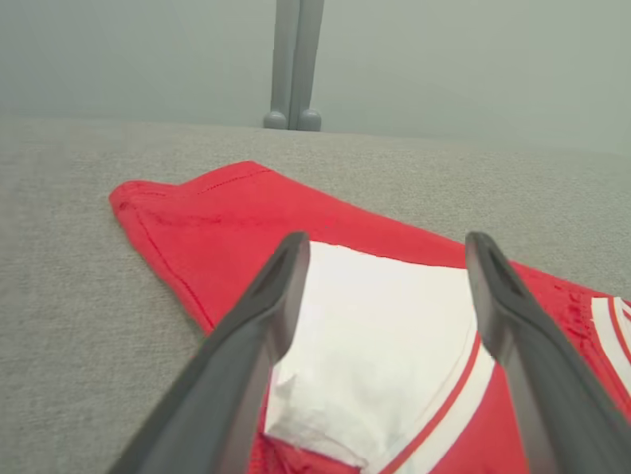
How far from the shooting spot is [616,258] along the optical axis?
0.301 meters

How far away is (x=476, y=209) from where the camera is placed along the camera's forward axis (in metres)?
0.319

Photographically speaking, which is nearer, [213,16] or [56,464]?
[56,464]

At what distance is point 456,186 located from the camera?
0.346m

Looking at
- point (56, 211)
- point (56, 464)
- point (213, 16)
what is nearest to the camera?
point (56, 464)

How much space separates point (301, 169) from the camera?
0.334 metres

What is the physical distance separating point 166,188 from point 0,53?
497 millimetres

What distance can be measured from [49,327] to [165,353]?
2.20 inches

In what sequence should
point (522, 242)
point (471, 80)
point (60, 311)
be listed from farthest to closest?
point (471, 80)
point (522, 242)
point (60, 311)

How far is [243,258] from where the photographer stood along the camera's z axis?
231 mm

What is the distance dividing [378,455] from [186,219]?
0.565ft

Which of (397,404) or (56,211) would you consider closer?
(397,404)

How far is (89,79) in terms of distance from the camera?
608 mm

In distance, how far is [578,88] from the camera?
0.766 m

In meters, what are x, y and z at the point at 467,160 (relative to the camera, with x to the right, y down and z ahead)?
(0.166, -0.084, 0.404)

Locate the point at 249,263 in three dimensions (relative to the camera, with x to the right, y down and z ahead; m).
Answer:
(-0.036, 0.015, 0.228)

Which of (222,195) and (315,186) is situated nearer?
(222,195)

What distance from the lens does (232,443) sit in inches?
2.66

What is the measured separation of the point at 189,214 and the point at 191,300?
0.071 metres

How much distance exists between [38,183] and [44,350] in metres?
0.134

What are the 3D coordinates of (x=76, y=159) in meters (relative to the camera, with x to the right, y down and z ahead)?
(-0.173, -0.056, 0.304)

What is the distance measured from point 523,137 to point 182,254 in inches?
33.40

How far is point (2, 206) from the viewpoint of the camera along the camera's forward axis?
0.842ft
